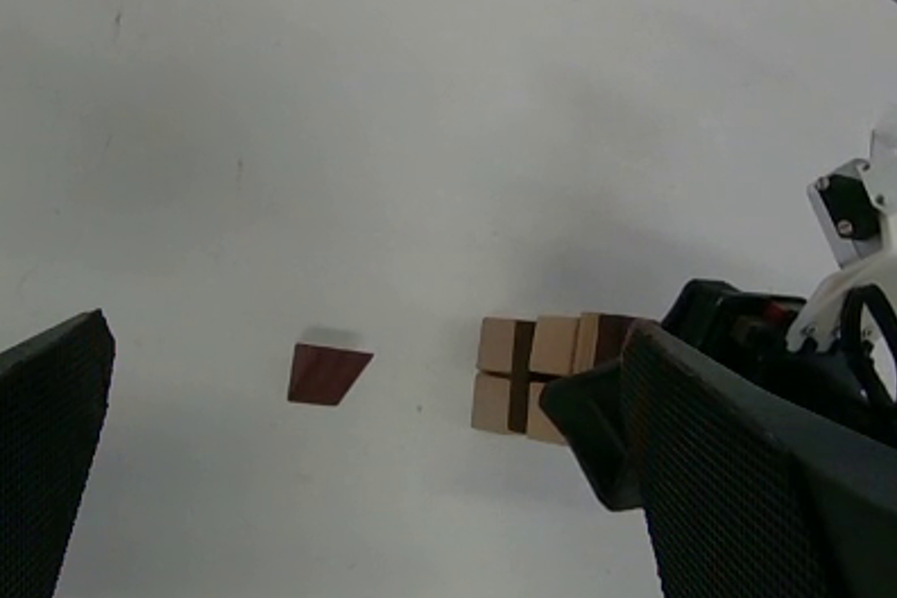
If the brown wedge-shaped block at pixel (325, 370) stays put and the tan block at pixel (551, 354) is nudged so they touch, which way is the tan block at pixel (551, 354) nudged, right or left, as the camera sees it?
Left.
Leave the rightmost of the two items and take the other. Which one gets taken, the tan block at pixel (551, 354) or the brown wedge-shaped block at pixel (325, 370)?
The brown wedge-shaped block.
